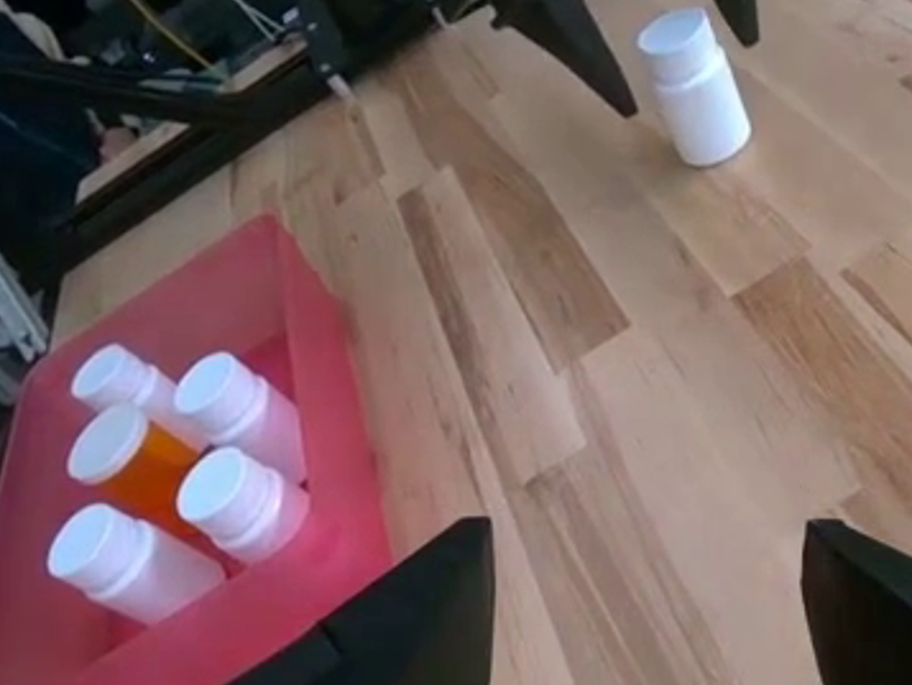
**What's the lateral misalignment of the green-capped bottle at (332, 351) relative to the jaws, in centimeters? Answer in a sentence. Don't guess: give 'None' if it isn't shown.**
None

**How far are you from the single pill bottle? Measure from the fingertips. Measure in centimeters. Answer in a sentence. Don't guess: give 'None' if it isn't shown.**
I estimate 34.6 cm.

